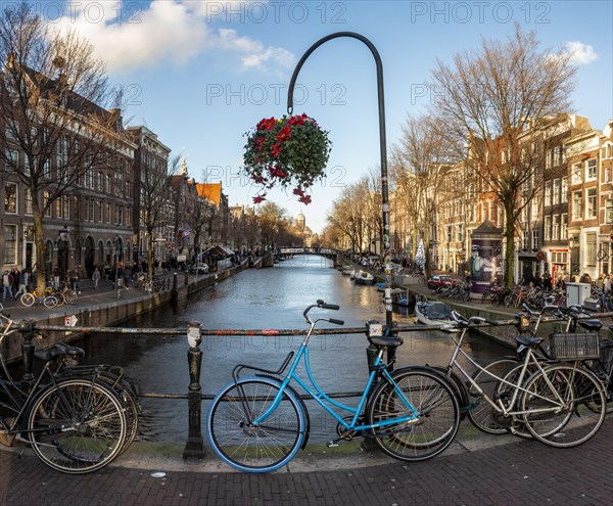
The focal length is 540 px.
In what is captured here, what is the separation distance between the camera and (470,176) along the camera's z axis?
31.8m

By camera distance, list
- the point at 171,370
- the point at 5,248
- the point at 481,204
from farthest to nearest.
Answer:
the point at 481,204
the point at 5,248
the point at 171,370

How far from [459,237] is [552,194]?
24134 mm

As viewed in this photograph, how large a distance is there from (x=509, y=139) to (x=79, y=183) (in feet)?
118

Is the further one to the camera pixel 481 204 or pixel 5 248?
pixel 481 204

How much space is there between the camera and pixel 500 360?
17.8 ft

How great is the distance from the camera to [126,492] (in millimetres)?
4184

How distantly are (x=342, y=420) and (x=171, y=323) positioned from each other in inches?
1088

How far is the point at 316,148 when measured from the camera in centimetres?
637

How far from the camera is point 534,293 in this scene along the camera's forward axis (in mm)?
28188

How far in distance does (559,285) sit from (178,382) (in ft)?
81.7

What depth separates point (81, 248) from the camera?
4828cm

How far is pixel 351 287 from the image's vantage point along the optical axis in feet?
196

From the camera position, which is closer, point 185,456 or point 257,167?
point 185,456

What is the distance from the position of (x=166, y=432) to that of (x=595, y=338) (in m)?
9.06

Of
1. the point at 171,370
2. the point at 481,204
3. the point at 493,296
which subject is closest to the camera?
the point at 171,370

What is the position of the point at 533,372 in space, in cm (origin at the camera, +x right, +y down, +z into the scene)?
(225, 118, 536)

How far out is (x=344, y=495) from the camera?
4176 millimetres

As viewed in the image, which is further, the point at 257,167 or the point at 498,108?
the point at 498,108

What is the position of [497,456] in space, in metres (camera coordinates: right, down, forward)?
(1.73, 1.85, 4.93)

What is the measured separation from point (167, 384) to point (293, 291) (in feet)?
122

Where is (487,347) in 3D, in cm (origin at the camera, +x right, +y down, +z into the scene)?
(783, 406, 2341)

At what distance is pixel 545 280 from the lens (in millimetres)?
36844
